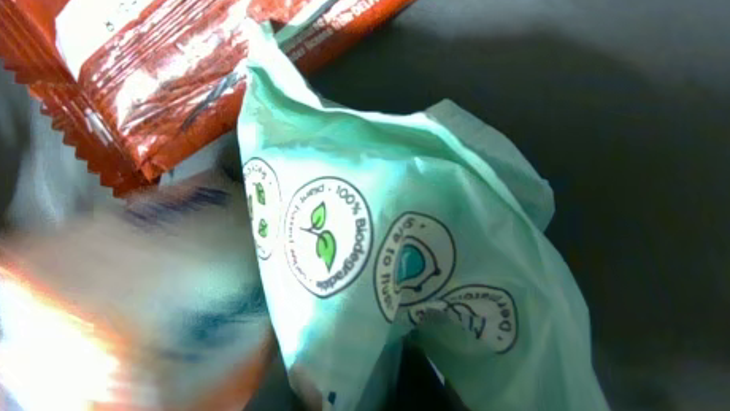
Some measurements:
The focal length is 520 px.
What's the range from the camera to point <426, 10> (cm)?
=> 9.4cm
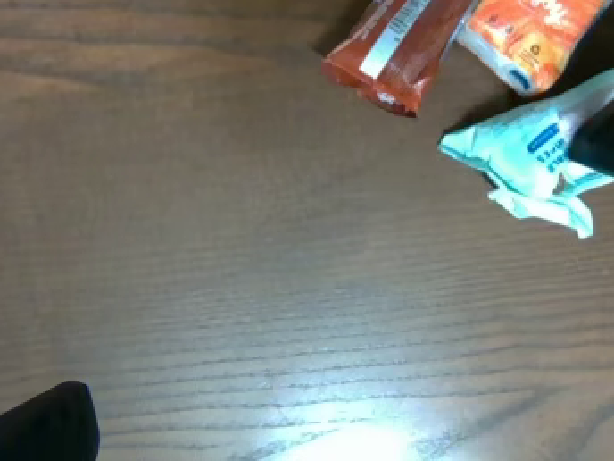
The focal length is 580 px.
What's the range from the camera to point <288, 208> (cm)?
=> 28.5cm
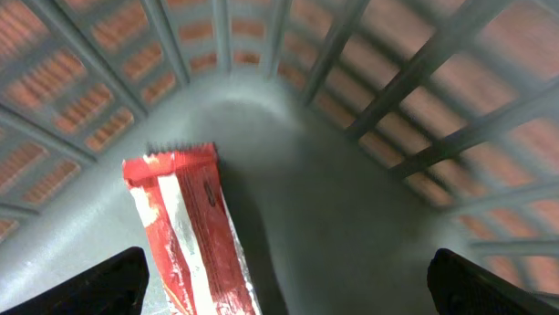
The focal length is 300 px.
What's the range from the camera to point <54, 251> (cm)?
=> 15.5cm
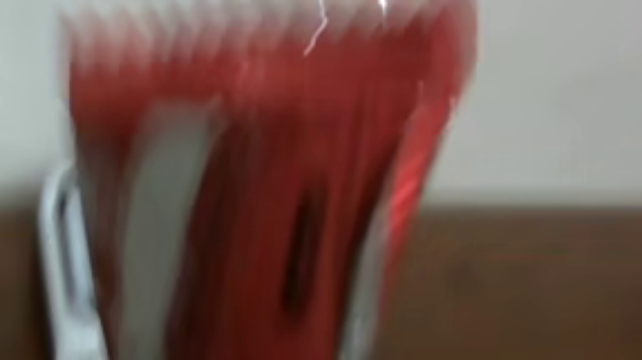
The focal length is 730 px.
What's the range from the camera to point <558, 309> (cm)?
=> 67.3cm
